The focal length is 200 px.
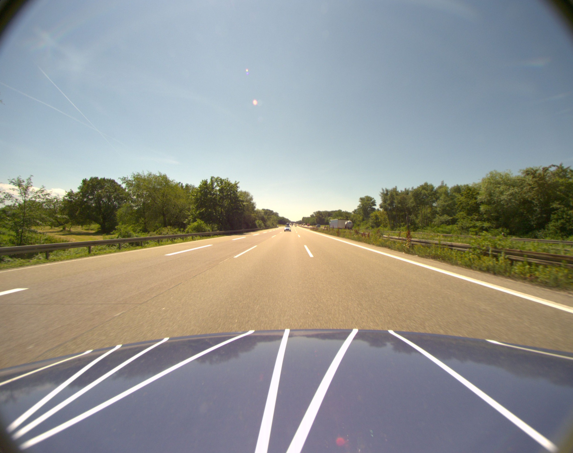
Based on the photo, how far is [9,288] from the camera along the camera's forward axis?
557 cm

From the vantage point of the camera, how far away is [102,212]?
67.2 metres

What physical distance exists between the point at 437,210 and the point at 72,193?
104 m

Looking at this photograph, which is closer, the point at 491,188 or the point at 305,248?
the point at 305,248

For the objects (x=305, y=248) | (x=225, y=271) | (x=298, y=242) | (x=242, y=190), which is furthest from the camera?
(x=242, y=190)

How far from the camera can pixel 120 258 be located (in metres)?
10.8

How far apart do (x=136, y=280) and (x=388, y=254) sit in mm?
11250

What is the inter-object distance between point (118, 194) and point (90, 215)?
10.3 metres

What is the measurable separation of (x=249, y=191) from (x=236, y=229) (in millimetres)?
19504

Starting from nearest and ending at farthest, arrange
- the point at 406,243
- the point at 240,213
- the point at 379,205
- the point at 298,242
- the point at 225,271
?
1. the point at 225,271
2. the point at 406,243
3. the point at 298,242
4. the point at 240,213
5. the point at 379,205

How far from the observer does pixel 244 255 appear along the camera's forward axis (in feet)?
36.2

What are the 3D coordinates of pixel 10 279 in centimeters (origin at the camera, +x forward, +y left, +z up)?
(652, 897, -165)

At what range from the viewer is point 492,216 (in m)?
30.6

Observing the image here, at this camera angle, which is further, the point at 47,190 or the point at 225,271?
the point at 47,190

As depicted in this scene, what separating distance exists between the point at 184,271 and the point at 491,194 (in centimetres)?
4140

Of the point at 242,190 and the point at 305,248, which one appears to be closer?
the point at 305,248

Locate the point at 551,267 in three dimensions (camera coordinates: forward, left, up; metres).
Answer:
(4.99, -6.54, -0.95)

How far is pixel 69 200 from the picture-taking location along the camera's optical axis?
64.0 metres

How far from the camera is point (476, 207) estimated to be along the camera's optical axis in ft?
110

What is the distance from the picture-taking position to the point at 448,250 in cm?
848

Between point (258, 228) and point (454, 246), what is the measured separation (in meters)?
59.5

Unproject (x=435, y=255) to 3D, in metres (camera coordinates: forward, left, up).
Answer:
(8.89, -6.53, -1.16)

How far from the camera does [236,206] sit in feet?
134
